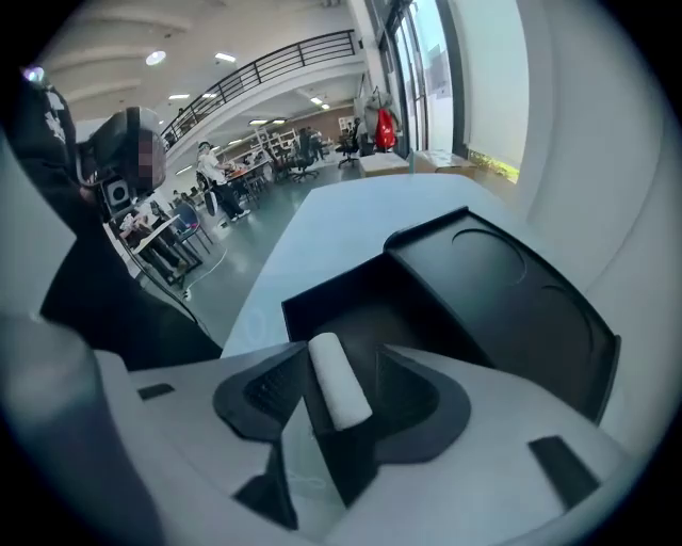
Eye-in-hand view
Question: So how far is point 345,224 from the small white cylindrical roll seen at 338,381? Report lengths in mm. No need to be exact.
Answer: Roughly 307 millimeters.

